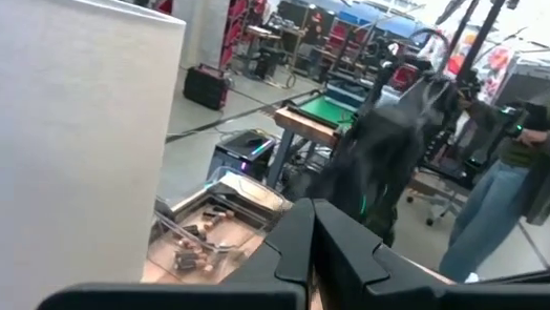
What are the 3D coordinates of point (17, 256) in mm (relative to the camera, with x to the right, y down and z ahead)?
(-168, 67, 224)

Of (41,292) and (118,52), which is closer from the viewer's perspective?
(118,52)

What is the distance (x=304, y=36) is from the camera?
5.246 metres

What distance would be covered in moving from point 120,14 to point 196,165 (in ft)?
9.017

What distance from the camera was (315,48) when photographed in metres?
5.197

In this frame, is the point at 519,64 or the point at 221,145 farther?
the point at 519,64

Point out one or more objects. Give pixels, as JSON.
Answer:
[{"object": "person", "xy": [540, 155]}]

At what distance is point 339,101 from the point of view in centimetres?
229.1

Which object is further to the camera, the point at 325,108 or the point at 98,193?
the point at 325,108

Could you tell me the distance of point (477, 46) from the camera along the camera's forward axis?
1516 mm

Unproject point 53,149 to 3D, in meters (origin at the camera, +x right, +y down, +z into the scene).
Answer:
(-0.131, -0.003, 0.203)

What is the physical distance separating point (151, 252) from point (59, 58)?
1.610ft

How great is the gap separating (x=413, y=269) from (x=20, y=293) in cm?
27.4

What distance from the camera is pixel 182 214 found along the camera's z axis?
728 mm

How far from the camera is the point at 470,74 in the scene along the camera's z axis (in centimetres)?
156.6

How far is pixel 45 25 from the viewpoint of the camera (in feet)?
0.582

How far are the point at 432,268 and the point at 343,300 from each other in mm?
2795

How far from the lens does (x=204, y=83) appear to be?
13.454ft
